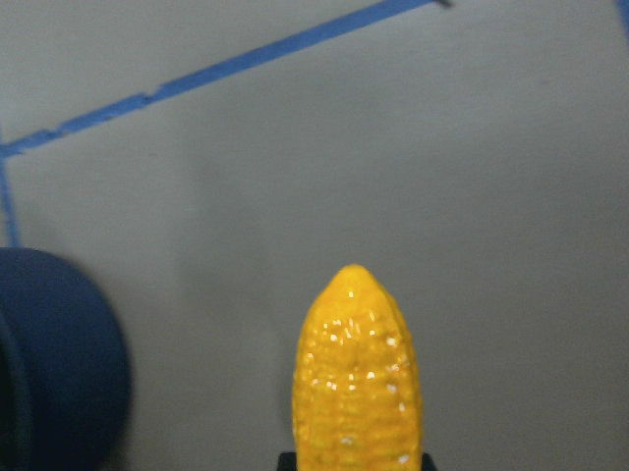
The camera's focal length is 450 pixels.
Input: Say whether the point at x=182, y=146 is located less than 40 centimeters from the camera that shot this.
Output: yes
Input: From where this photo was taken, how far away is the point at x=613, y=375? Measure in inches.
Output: 8.7
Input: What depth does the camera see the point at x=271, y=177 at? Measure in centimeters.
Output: 27.1
